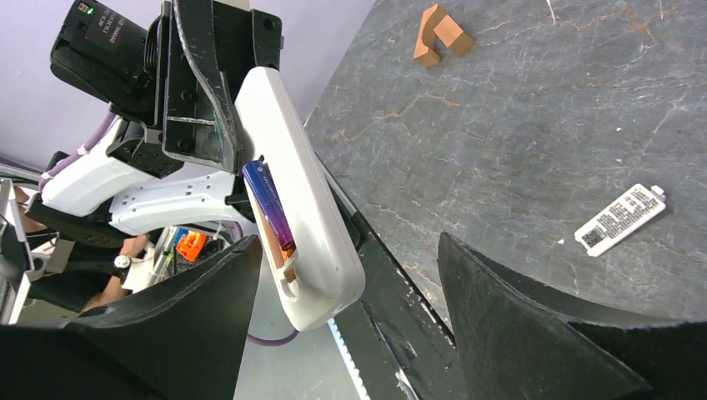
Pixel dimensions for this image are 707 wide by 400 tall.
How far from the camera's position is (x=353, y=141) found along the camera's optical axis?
567mm

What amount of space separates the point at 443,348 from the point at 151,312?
1.023 feet

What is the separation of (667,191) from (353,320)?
323mm

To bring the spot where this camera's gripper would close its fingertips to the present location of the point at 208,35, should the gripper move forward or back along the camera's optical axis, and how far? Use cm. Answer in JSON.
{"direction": "forward", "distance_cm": 6.2}

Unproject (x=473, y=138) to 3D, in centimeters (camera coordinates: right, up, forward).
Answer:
(13.0, 6.6, 38.4)

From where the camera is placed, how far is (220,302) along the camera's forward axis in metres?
0.102

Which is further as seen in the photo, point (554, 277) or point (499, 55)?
point (499, 55)

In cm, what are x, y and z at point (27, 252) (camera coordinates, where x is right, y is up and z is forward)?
(-52.5, -8.5, 57.7)

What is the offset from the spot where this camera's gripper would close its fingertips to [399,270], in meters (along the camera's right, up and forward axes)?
(0.056, -0.062, 0.258)

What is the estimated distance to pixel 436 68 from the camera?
18.39 inches

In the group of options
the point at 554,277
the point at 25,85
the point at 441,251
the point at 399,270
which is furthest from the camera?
the point at 25,85

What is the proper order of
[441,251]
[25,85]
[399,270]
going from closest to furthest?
[441,251]
[399,270]
[25,85]

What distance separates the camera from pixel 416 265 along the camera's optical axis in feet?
1.283

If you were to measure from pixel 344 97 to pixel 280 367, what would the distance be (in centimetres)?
45.0

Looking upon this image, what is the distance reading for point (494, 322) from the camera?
90mm

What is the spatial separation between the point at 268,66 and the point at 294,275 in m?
0.148

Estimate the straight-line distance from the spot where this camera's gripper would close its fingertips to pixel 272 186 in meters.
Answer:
0.044

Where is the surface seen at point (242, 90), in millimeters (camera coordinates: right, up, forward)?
(-58, 59, 191)

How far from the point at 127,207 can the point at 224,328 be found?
46.5 centimetres

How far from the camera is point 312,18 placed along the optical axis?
68.0 cm

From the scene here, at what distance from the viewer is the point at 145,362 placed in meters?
0.066

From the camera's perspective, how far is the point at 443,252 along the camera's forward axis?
140 mm

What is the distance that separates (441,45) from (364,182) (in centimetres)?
20.9

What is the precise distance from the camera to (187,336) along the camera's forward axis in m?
0.083

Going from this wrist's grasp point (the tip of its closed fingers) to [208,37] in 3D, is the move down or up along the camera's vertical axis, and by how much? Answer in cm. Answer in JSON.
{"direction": "up", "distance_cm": 11.4}

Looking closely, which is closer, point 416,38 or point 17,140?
point 416,38

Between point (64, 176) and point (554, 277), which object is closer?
point (554, 277)
